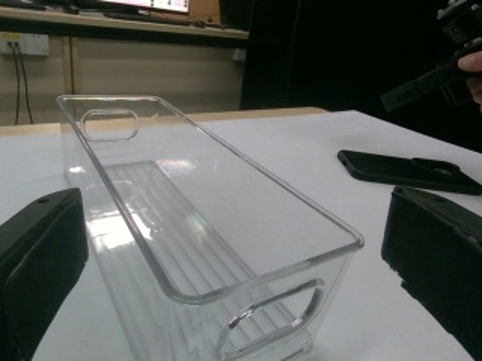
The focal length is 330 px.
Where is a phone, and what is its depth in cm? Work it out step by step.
Position in the image: (410, 172)
Opposite edges: (341, 163), (474, 180)
Size in pixels = sqrt((474 - 341)**2 + (180 - 163)**2) = 134 px
Actual size ~ 17.1 cm
Distance = focal length * actual size / size in pixels = 330 * 17.1 / 134 = 42.1 cm
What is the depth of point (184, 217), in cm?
27.8
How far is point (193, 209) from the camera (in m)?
0.289
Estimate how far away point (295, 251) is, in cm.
18.8
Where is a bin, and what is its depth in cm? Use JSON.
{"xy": [184, 226], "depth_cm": 26.7}
